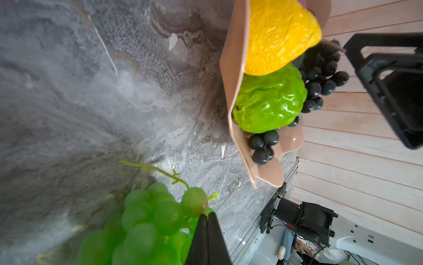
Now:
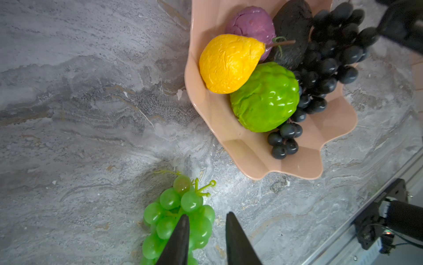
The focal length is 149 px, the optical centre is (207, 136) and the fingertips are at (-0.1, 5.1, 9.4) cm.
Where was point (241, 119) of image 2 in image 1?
[242, 111]
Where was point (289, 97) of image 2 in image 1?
[299, 106]
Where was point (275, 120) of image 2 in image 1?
[276, 124]
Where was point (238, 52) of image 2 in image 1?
[304, 27]
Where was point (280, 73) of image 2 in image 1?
[299, 77]
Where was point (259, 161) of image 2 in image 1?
[246, 162]
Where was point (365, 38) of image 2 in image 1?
[340, 78]
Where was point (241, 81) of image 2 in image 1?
[279, 66]
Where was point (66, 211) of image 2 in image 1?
out of view
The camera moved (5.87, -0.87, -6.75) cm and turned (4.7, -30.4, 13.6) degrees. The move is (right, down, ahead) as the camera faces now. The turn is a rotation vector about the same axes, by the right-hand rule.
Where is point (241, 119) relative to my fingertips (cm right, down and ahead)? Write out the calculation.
In image 1: (242, 111)
Lens distortion: small
Corrected for the turn = (242, 111) rotated by (-4.7, 30.4, -13.6) degrees = (337, 96)
Shift in x = 337 - 241 = 96 px
Pixels from centre = 337 - 207 = 130 px
Depth = (focal length · move right - pixels from centre · move ahead) / shift = (149 · 5.87 - 130 · (-6.75)) / 96 = (874.63 - (-877.5)) / 96 = 1752.13 / 96 = 18.3 cm
Right of the camera = (x - centre x) · depth / focal length = (241 - 207) · 18.3 / 149 = 4.2 cm
Down from the camera = (y - centre y) · depth / focal length = (119 - 136) · 18.3 / 149 = -2.1 cm
From the fingertips = (right, down, depth) - fingertips = (4.2, -2.1, 18.3) - (-0.1, 5.1, 9.4) = (4.3, -7.2, 8.9) cm
Between the fingers? no
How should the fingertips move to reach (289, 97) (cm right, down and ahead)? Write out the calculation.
In image 1: (299, 106)
Lens distortion: small
Corrected for the turn = (299, 106) rotated by (-4.7, 30.4, -13.6) degrees = (458, 52)
Shift in x = 458 - 289 = 169 px
Pixels from centre = 458 - 207 = 251 px
Depth = (focal length · move right - pixels from centre · move ahead) / shift = (149 · 5.87 - 251 · (-6.75)) / 169 = (874.63 - (-1694.25)) / 169 = 2568.88 / 169 = 15.2 cm
Right of the camera ≈ 8.5 cm
Down from the camera ≈ -3.7 cm
From the fingertips = (right, down, depth) - fingertips = (8.5, -3.7, 15.2) - (-0.1, 5.1, 9.4) = (8.6, -8.8, 5.8) cm
Between the fingers? no
